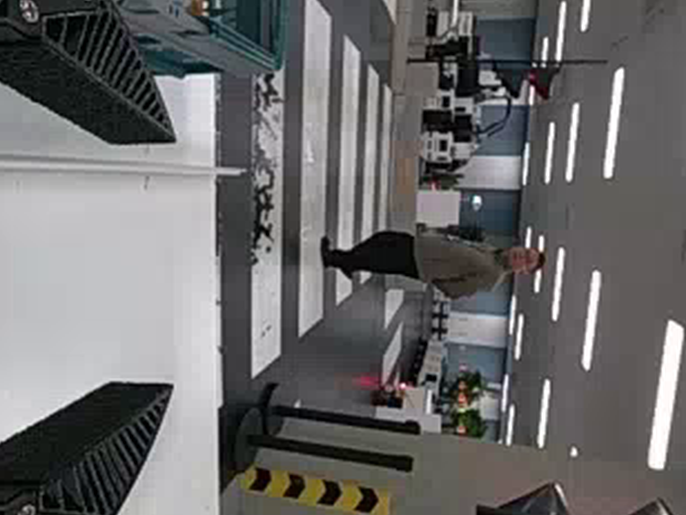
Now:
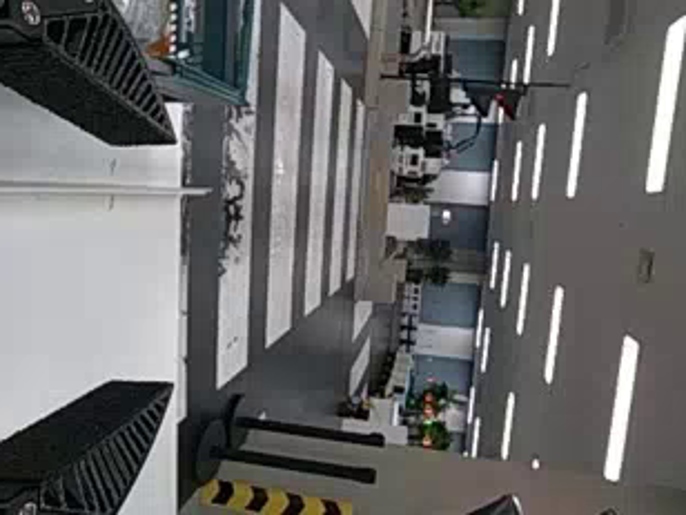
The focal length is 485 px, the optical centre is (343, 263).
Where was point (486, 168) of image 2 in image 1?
[518, 151]
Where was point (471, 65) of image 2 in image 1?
[500, 46]
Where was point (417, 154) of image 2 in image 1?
[446, 140]
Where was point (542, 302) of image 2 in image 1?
[578, 287]
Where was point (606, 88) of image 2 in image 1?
[646, 60]
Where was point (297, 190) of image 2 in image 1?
[326, 178]
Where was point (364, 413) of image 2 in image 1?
[397, 401]
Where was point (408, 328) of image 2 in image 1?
[440, 316]
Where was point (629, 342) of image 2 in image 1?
[673, 327]
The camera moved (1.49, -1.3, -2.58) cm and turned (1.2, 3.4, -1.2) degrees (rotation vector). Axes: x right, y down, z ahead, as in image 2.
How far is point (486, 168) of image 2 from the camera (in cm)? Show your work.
In image 1: (518, 151)
Lens distortion: small
Corrected for the turn = (518, 151) rotated by (-1.2, -3.4, 1.2) degrees = (488, 167)
Disparity in x = 488 - 486 = 2 px, too small to triangulate
Estimated depth: about 1401.1 cm
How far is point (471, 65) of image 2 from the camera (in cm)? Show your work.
In image 1: (500, 46)
Lens distortion: small
Corrected for the turn = (500, 46) rotated by (-1.2, -3.4, 1.2) degrees = (472, 65)
Disparity in x = 472 - 471 = 1 px, too small to triangulate
Estimated depth: about 1378.5 cm
